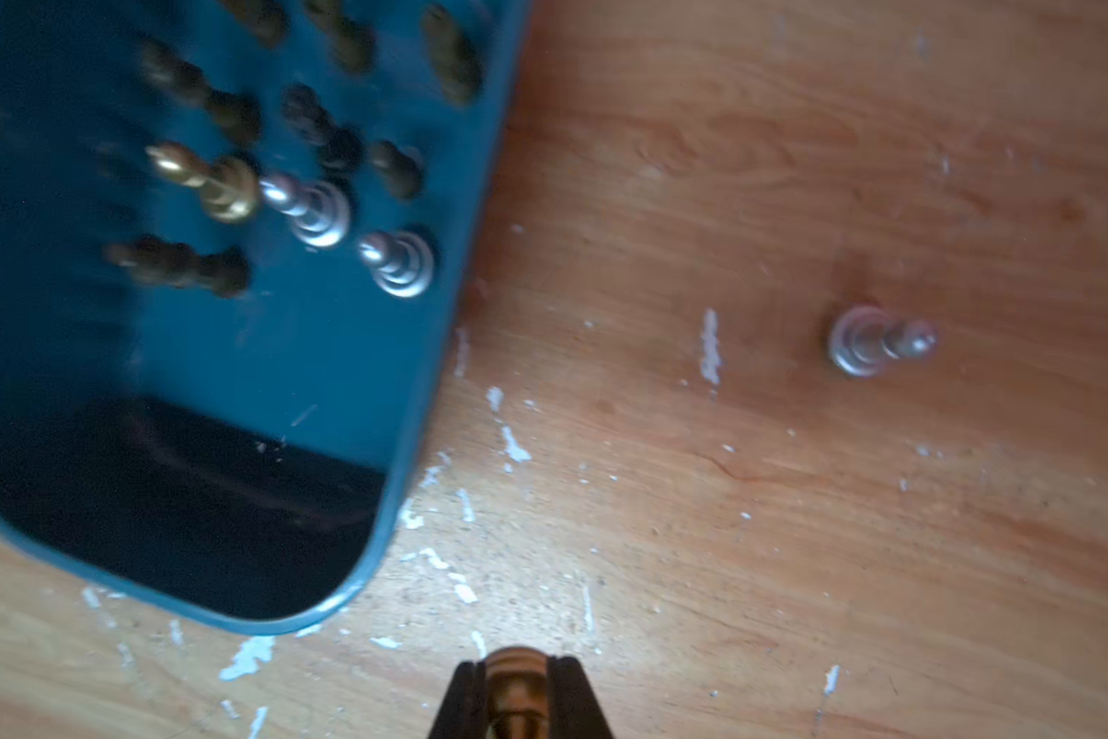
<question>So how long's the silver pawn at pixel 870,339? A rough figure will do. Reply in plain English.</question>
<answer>Approximately 3 cm.</answer>
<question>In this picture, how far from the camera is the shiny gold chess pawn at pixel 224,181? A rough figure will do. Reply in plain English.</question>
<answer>I'd say 20 cm.</answer>
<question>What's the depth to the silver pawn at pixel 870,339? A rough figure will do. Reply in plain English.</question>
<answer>The depth is 18 cm.</answer>
